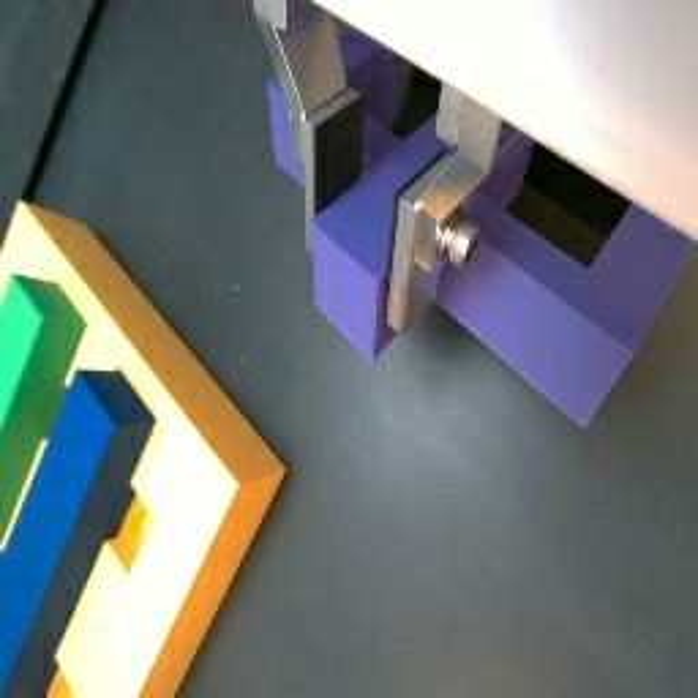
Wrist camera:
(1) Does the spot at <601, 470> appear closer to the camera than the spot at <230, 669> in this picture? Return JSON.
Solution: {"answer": true}
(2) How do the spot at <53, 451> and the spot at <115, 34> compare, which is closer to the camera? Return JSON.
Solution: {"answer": "spot at <53, 451>"}
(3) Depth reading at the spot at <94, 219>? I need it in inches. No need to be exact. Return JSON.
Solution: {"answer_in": 14}
